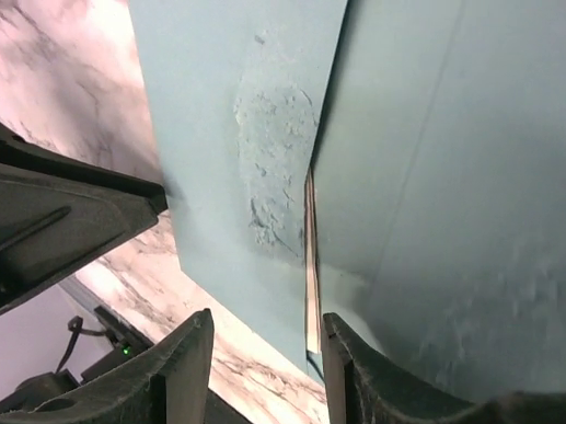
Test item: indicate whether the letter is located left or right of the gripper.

Right.

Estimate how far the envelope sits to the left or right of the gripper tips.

Right 46 mm.

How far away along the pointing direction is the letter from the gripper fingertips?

18 mm.

